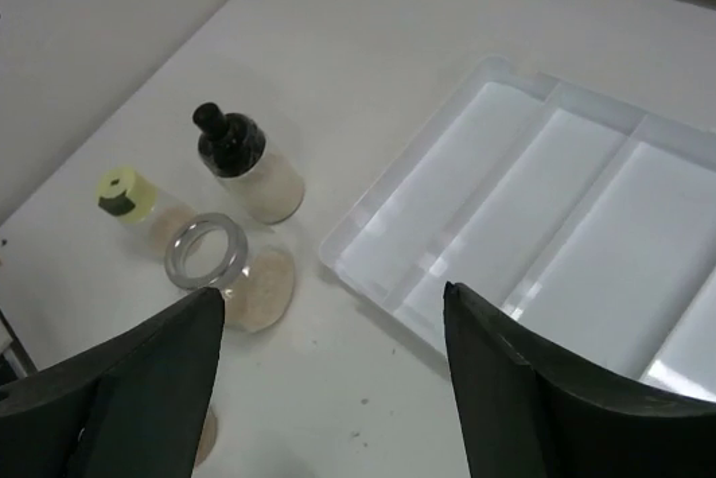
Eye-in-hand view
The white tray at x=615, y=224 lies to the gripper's right.
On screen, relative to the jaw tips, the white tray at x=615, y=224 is higher.
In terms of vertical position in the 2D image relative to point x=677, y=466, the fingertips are further up.
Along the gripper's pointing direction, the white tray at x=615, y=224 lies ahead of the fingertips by 19.7 cm.
